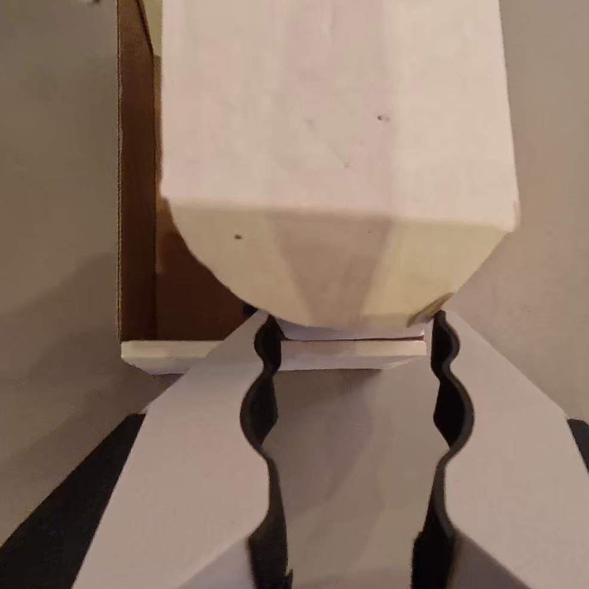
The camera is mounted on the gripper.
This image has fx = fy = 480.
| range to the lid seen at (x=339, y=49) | 7.5 cm |
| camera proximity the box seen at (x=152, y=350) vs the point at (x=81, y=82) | The box seen at (x=152, y=350) |
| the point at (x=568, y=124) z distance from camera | 26.8 cm |
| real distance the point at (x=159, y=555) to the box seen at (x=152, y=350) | 9.9 cm |
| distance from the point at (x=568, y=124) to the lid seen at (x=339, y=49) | 25.1 cm |
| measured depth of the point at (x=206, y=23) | 7.5 cm |
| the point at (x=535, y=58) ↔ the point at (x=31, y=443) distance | 31.8 cm |
